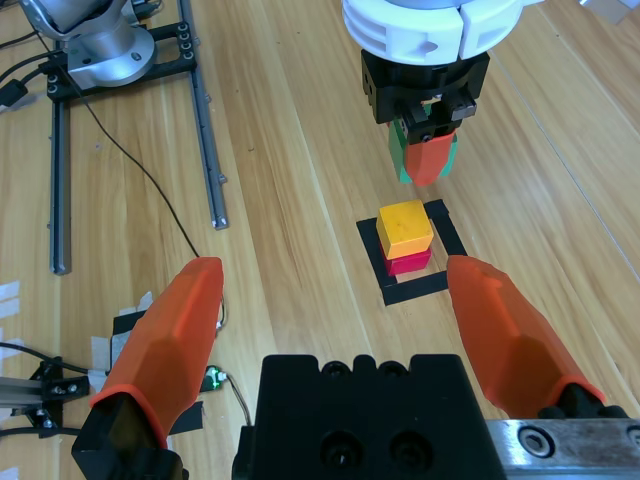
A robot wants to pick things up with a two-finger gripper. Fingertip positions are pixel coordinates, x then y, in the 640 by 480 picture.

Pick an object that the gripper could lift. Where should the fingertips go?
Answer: [[385, 199], [420, 277]]

